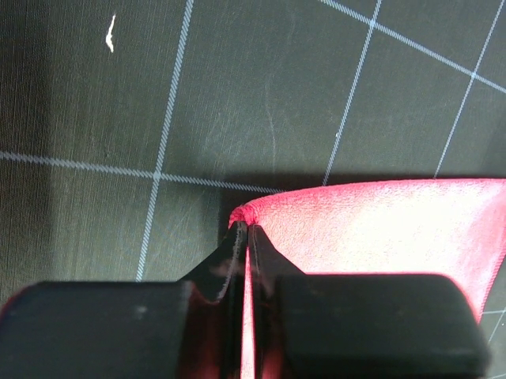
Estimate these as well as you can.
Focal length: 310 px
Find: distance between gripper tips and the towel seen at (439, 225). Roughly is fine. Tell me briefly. Measured from the fingertips, the towel seen at (439, 225) is 19 centimeters away.
